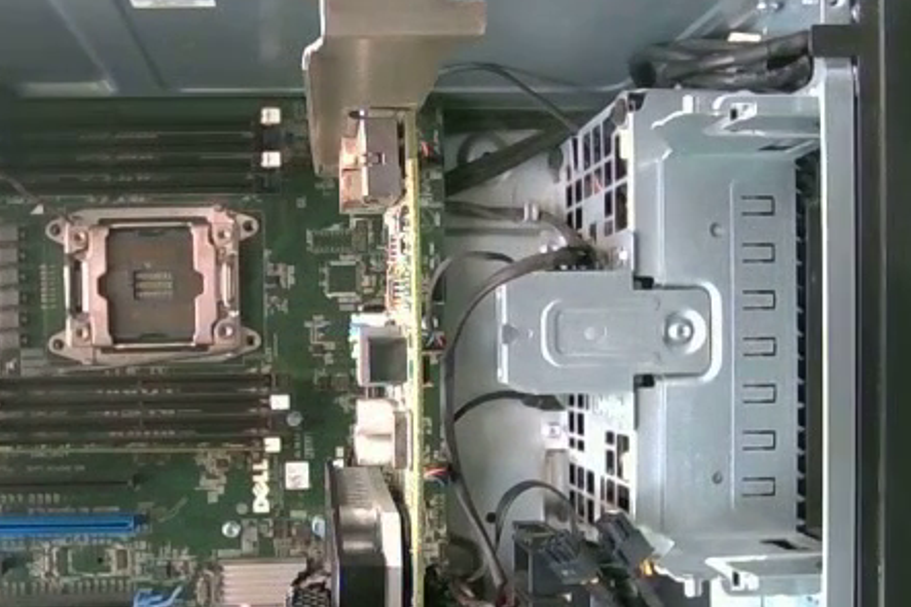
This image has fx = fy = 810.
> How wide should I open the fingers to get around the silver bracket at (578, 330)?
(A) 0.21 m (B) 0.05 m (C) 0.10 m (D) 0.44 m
B
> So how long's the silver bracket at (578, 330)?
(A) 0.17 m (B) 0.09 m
B
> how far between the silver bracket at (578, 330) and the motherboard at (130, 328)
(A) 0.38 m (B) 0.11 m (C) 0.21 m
C
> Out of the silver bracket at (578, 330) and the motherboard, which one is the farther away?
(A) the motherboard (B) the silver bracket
A
